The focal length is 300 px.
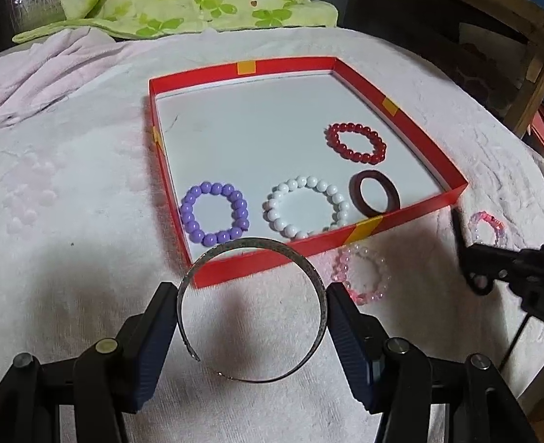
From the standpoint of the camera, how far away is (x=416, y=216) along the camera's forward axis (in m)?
0.240

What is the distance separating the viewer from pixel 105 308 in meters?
0.179

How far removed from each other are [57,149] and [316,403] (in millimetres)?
355

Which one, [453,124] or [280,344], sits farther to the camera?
[453,124]

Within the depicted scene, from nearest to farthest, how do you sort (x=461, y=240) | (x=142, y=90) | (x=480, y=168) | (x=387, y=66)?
(x=461, y=240), (x=480, y=168), (x=142, y=90), (x=387, y=66)

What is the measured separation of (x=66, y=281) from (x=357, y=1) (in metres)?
1.219

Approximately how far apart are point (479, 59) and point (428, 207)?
73.1cm

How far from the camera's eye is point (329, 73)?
0.393 metres

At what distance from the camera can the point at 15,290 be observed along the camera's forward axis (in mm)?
170

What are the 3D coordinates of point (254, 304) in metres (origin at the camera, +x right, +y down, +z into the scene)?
(-0.011, 0.055, 0.193)

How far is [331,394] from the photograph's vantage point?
161 mm

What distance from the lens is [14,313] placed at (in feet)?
0.523

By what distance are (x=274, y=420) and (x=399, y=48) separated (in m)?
0.742

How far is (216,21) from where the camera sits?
546mm

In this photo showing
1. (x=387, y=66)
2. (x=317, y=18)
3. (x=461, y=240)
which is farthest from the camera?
(x=317, y=18)

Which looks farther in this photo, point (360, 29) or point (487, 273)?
point (360, 29)

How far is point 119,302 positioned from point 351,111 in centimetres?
31.8

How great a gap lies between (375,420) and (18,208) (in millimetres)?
355

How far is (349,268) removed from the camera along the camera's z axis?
0.212 meters

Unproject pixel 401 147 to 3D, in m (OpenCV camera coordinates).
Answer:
(0.148, -0.082, 0.306)

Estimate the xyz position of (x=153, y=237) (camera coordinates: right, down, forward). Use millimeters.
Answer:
(-92, 13, 219)

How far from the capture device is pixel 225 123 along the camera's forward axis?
29.8 centimetres
